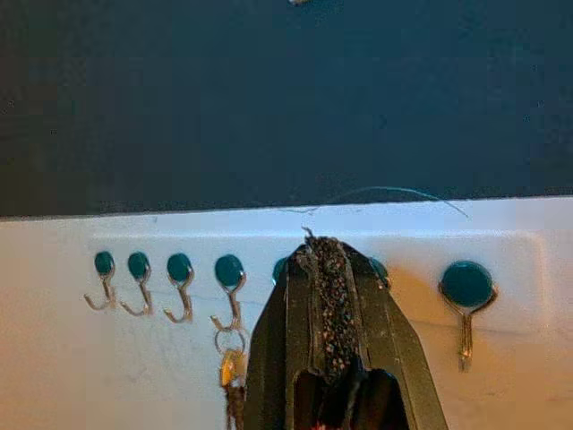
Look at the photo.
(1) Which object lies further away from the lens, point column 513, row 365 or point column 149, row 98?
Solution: point column 149, row 98
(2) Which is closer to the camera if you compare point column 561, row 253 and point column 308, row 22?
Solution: point column 561, row 253
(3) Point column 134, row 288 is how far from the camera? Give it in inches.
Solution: 10 inches
